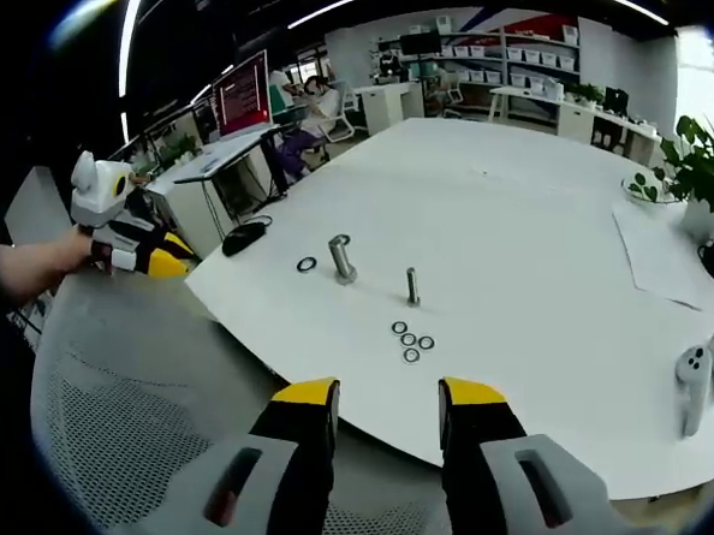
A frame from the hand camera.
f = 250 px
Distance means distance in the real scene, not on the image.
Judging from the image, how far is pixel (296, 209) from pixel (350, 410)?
Roughly 18.2 inches
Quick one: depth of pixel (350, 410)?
Roughly 9.2 inches
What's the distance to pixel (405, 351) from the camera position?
Roughly 10.6 inches
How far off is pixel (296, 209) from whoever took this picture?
Roughly 22.6 inches
